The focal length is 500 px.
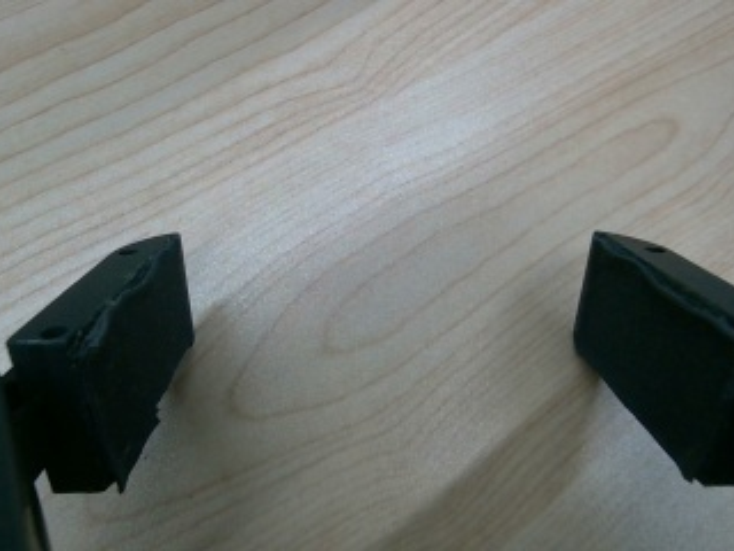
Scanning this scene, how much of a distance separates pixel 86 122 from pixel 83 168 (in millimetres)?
14

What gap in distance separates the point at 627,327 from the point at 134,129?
11.7 cm

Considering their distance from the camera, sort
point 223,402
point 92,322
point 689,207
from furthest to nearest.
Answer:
1. point 689,207
2. point 223,402
3. point 92,322

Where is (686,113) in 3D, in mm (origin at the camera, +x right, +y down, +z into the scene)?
(83, -42, 132)

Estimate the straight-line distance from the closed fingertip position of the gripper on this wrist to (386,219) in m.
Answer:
0.011

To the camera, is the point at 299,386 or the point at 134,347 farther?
the point at 299,386

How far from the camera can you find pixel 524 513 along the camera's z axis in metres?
0.090

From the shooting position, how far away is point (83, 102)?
125mm

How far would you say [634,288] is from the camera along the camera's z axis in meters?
0.080

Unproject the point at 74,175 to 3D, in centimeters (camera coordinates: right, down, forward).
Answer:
(-7.0, -2.4, 11.6)

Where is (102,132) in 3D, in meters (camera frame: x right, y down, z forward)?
(-0.066, -0.036, 0.122)

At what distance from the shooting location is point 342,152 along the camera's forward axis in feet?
0.400

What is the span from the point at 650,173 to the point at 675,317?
6.5 cm

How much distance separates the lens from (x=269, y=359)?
100 mm

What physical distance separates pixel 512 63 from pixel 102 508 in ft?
0.463

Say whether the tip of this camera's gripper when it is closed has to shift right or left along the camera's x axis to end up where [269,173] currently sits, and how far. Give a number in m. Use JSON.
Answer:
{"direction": "left", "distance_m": 0.025}

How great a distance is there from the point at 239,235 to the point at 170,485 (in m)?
0.053

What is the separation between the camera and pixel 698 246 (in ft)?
0.378

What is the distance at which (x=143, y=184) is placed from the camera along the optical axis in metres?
0.116

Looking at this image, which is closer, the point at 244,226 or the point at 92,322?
the point at 92,322

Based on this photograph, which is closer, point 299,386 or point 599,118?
point 299,386

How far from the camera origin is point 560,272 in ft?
0.364

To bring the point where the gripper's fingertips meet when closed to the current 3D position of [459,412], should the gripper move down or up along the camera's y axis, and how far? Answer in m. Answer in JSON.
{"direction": "down", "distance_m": 0.031}

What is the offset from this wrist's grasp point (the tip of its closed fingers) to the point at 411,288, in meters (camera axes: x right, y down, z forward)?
(0.008, 0.007, 0.000)

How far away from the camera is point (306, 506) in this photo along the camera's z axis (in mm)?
89

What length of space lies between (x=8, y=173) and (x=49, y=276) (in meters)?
0.032

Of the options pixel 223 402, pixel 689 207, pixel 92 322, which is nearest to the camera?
pixel 92 322
